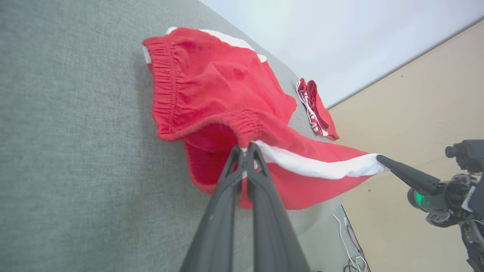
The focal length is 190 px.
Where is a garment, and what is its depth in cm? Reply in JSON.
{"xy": [316, 165], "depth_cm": 19.0}
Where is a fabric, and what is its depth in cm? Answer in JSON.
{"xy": [320, 118], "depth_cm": 52.0}
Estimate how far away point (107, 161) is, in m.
0.137
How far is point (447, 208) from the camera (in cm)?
22.7
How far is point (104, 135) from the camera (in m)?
0.140
